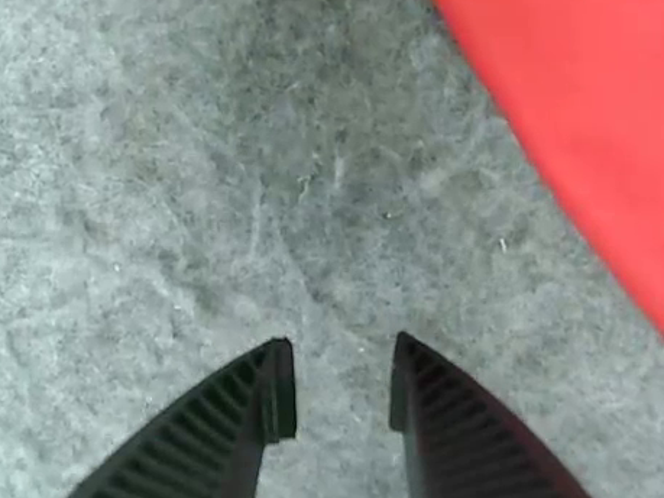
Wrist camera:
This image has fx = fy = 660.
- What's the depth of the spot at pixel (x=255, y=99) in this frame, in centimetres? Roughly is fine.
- approximately 16 cm
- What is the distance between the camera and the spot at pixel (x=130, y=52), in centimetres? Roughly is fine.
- approximately 15 cm
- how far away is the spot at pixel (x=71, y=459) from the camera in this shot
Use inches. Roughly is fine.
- approximately 7 in
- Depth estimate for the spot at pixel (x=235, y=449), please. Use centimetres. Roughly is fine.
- approximately 10 cm
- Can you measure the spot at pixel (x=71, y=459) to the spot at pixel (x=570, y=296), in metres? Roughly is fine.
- approximately 0.14 m
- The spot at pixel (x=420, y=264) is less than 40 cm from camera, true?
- yes
